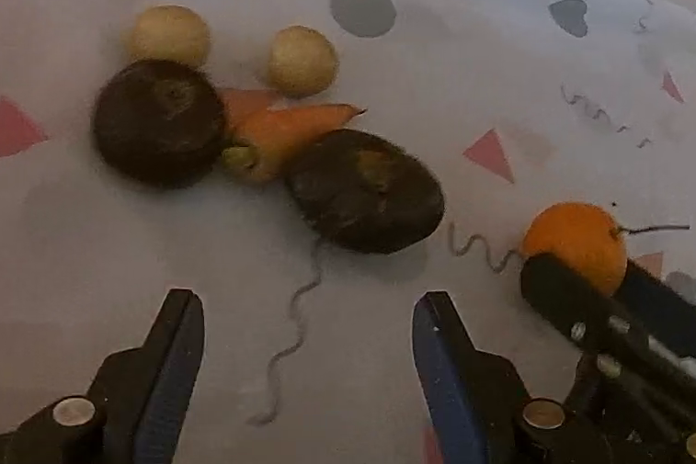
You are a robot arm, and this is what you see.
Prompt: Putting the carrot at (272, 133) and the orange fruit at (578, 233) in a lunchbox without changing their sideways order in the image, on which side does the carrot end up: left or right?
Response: Left.

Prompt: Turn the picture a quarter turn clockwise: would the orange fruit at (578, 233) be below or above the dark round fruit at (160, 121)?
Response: Below.

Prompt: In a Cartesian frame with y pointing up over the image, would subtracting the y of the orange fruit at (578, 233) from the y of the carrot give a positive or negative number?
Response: Positive.

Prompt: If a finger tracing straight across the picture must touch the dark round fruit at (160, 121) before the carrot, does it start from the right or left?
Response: Left.

